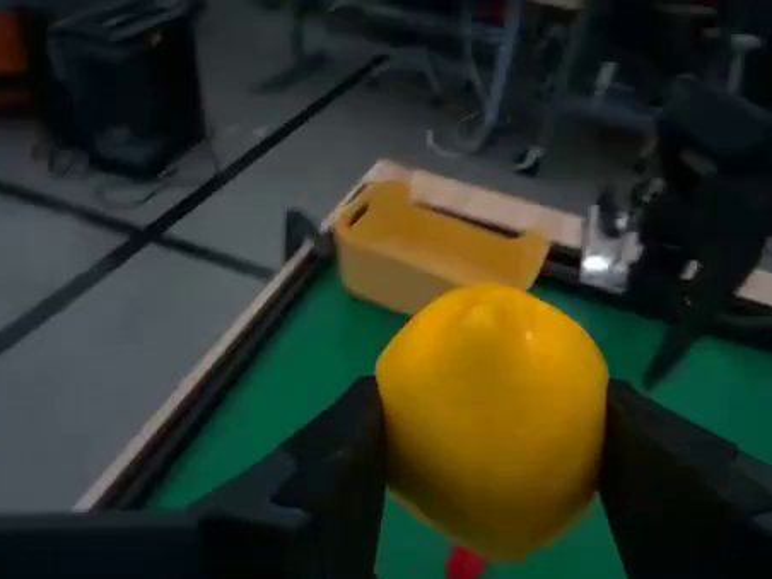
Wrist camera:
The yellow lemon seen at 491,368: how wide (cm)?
Looks like 3.7 centimetres.
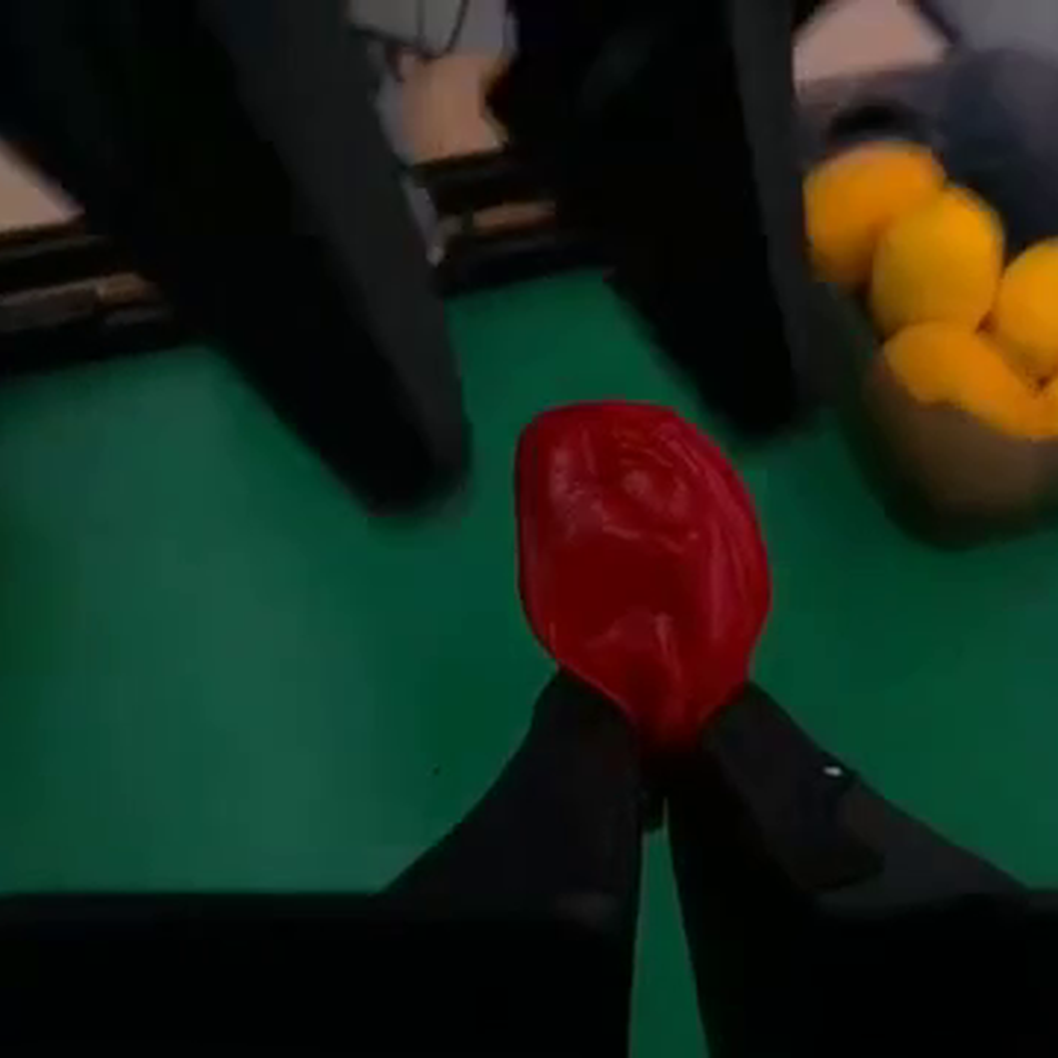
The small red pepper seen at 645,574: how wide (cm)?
Looks like 2.4 centimetres.
